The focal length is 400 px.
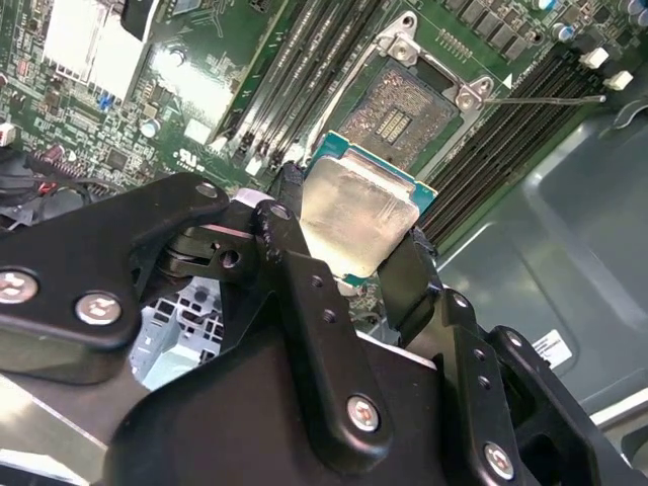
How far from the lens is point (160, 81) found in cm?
22.4

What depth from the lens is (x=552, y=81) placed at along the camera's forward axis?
216 mm

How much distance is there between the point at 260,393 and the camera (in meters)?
0.065

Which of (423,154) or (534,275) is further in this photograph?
(423,154)

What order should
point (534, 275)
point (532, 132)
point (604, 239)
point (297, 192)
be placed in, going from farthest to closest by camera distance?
point (532, 132) > point (534, 275) > point (604, 239) > point (297, 192)

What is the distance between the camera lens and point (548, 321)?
19.4 centimetres

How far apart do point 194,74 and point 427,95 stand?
13.0 cm

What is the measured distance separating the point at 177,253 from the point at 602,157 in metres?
0.227

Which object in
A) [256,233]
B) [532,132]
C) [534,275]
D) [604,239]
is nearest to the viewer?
[256,233]

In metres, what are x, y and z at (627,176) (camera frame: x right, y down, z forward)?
(0.152, -0.032, 0.198)

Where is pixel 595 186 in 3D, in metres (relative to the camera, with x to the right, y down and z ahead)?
(0.145, -0.029, 0.211)

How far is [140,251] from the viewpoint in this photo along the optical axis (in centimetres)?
7.9

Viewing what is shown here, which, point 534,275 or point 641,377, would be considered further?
point 534,275

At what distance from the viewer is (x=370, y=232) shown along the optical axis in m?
0.147

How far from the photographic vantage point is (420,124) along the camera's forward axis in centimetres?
23.3

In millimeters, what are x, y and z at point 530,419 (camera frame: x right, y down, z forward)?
(50, 43, 96)

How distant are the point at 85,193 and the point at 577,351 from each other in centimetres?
29.2

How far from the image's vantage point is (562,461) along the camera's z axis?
0.086 meters

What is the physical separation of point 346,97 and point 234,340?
0.556ft

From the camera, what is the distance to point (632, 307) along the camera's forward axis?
16.4 cm

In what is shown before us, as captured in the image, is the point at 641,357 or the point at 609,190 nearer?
the point at 641,357

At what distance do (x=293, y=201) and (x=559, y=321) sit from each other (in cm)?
14.6

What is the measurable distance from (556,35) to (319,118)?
0.130 metres
